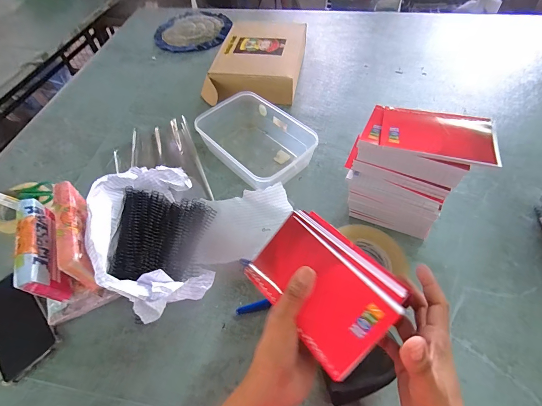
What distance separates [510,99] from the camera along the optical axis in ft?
2.245

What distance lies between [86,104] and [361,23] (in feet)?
2.953

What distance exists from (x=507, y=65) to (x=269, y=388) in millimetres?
974

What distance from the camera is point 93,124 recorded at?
70.6 centimetres

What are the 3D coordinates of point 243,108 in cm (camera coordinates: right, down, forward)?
(-6.1, -21.4, 65.0)

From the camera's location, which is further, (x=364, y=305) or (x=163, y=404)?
(x=163, y=404)

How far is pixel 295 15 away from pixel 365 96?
490 mm

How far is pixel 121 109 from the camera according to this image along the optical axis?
72.9 cm

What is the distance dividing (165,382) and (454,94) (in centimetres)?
84.9

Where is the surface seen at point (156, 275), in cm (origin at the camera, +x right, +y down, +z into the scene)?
(-16.2, 10.3, 40.7)

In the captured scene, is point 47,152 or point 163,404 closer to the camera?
point 163,404

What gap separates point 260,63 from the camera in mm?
689

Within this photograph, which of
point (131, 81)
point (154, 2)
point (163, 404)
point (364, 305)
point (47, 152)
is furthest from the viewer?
point (154, 2)

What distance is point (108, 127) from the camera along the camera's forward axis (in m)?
0.697

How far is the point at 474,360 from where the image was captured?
1.265 feet

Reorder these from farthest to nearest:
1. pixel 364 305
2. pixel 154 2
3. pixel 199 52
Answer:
1. pixel 154 2
2. pixel 199 52
3. pixel 364 305

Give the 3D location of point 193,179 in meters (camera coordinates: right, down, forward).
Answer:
(-0.159, -0.049, 0.587)

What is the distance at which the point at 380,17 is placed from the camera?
1014 millimetres

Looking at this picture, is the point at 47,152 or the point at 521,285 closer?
the point at 521,285

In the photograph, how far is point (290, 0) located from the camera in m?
1.769

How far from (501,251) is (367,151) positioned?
0.978ft

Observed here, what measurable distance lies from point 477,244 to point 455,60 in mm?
588

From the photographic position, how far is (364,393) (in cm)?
35.4
